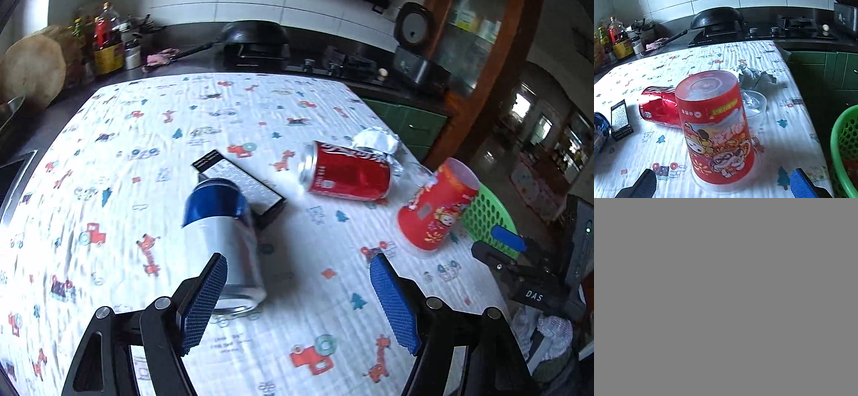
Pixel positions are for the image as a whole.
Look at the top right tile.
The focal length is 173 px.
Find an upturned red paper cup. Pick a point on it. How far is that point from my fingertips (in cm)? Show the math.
Where the fingertips would meet: at (723, 170), depth ≈ 12.9 cm
Upturned red paper cup: at (716, 128), depth ≈ 14.2 cm
Forward = object depth − fingertip depth = 14.2 − 12.9 = 1.3 cm
Right of the fingertips ≈ -0.5 cm
Down from the fingertips ≈ -3.2 cm
Straight-line distance = √(forward² + right² + down²) = √(1.3² + (-0.5)² + (-3.2)²) = 3.5 cm
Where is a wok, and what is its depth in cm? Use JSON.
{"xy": [716, 15], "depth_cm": 79.6}
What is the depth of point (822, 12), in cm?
88.8
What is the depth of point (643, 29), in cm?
90.9
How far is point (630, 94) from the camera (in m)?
0.434
